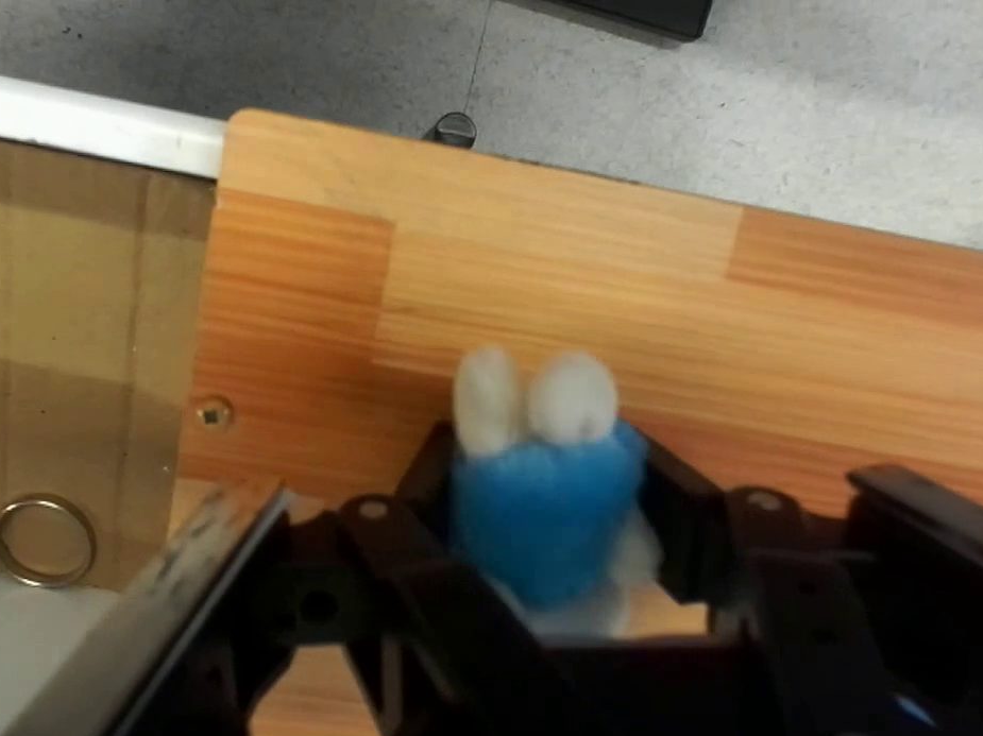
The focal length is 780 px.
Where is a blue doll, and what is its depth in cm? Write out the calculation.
Pixel: (553, 534)
Endpoints: (453, 489), (635, 494)
Span in the image = sqrt((635 - 453)^2 + (494 - 489)^2) = 182 px
True span ≈ 3.2 cm
Distance = focal length * true span / span in the image = 780 * 3.2 / 182 = 13.7 cm
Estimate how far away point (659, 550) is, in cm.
13.7
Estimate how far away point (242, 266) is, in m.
0.158
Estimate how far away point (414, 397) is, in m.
0.166
